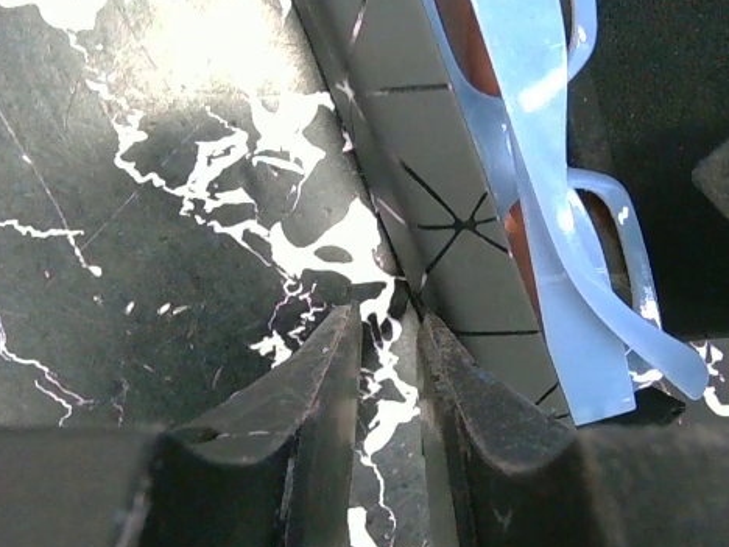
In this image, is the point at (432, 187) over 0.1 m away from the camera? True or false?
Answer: true
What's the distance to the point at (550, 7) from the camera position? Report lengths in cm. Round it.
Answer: 11 cm
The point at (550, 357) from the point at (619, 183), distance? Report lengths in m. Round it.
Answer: 0.05 m
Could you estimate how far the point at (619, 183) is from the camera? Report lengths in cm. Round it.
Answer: 15 cm
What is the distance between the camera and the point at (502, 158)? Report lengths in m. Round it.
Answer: 0.12 m
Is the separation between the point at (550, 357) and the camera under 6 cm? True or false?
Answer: false
